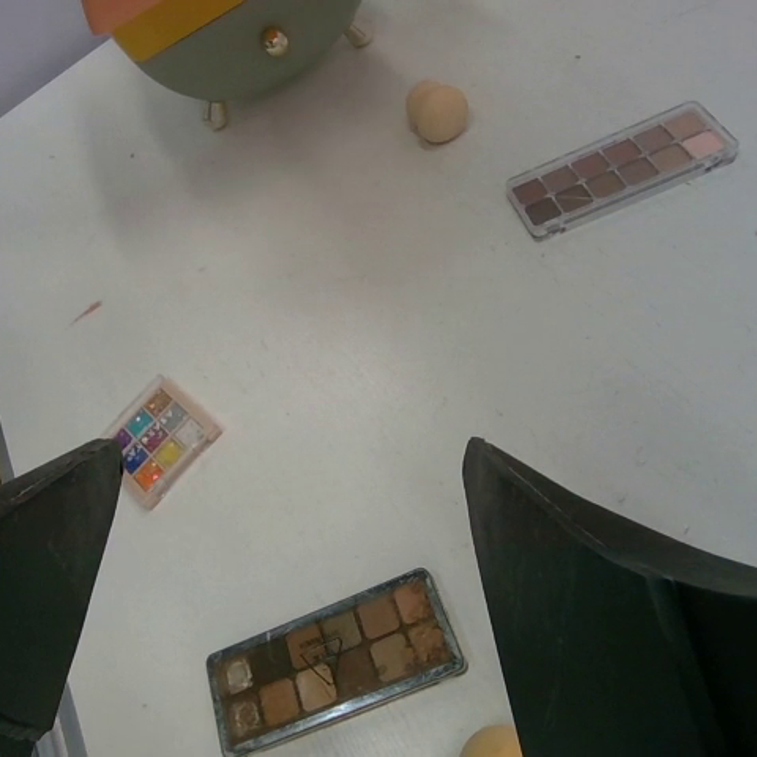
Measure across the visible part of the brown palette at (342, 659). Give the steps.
True span ≈ 13.3 cm
Edge pixels: (214, 710), (448, 618)
Span in the image = sqrt((448 - 214)^2 + (710 - 618)^2) = 251 px
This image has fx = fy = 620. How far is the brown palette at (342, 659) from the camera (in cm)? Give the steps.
Distance from the camera = focal length * true span / span in the image = 620 * 13.3 / 251 = 32.9 cm
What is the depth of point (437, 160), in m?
0.464
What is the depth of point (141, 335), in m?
0.484
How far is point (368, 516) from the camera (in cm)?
34.9
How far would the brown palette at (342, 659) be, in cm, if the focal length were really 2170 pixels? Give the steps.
Distance from the camera = focal length * true span / span in the image = 2170 * 13.3 / 251 = 115.0 cm
